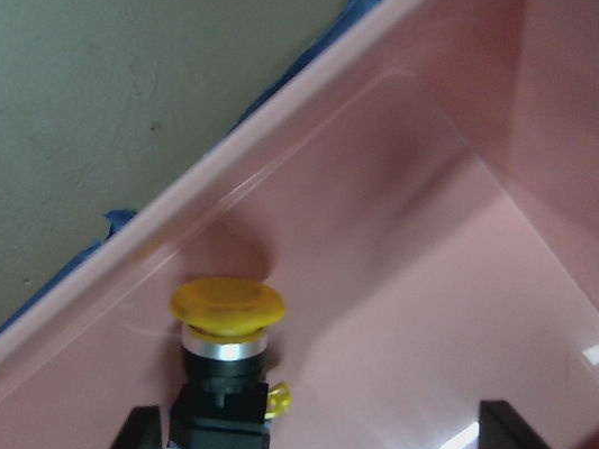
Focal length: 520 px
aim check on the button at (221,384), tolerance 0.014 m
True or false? False.
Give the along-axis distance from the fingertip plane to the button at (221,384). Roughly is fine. About 1 cm, forward only.
